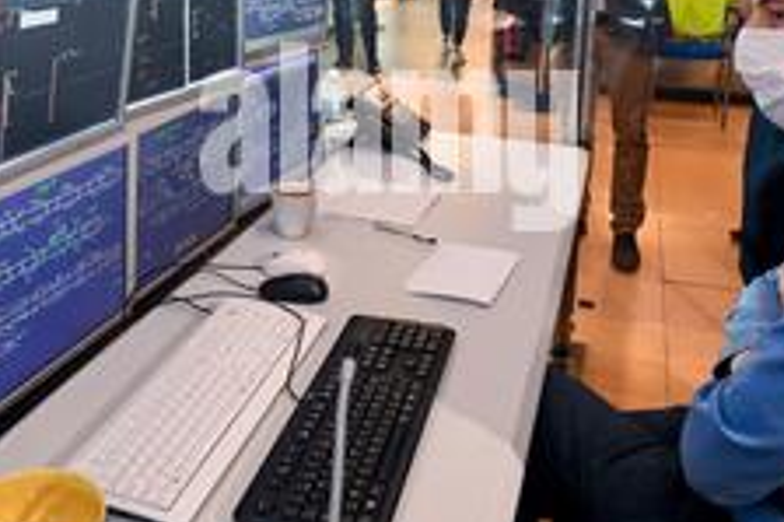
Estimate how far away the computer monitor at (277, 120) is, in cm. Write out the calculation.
Endpoints: (266, 53), (268, 197)
Actual size ≈ 28.8 cm
Apparent size = √((268 - 266)² + (197 - 53)²) = 144 px
Focal length ≈ 980 px
Depth = focal length × actual size / apparent size = 980 × 28.8 / 144 = 196.0 cm
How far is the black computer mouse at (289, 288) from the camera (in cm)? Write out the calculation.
Endpoints: (257, 288), (329, 288)
Actual size ≈ 11.3 cm
Apparent size = 329 - 257 = 72 px
Depth = focal length × actual size / apparent size = 980 × 11.3 / 72 = 153.8 cm
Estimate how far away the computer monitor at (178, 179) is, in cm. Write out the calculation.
Endpoints: (234, 80), (138, 291)
Actual size ≈ 38.2 cm
Apparent size = √((234 - 138)² + (291 - 80)²) = 232 px
Depth = focal length × actual size / apparent size = 980 × 38.2 / 232 = 161.4 cm
